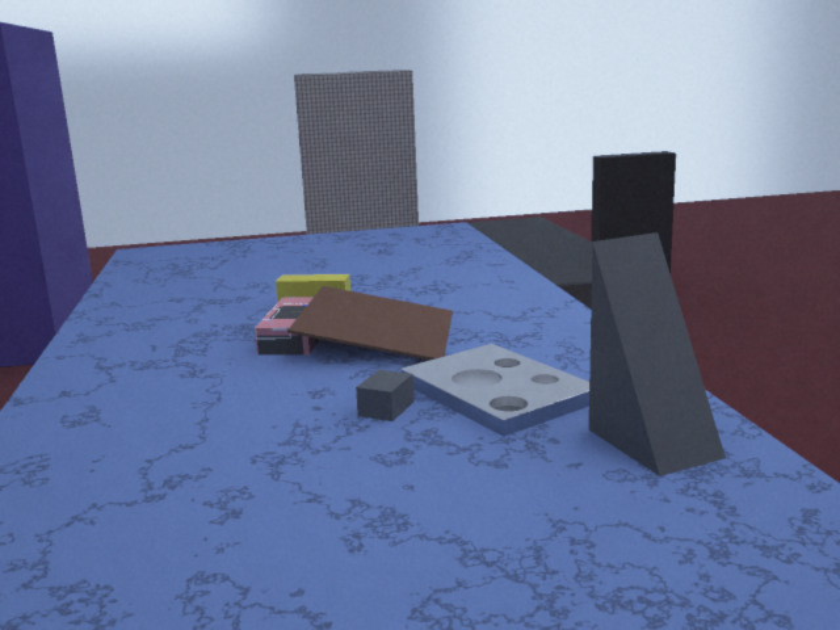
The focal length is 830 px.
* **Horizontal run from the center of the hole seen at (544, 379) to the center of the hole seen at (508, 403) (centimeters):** 6.7 cm
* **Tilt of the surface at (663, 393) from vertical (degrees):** 30°
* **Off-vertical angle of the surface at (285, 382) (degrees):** 90°
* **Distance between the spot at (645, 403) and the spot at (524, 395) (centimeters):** 13.3 cm
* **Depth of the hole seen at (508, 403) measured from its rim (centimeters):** 0.9 cm
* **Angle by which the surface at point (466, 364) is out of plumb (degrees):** 88°
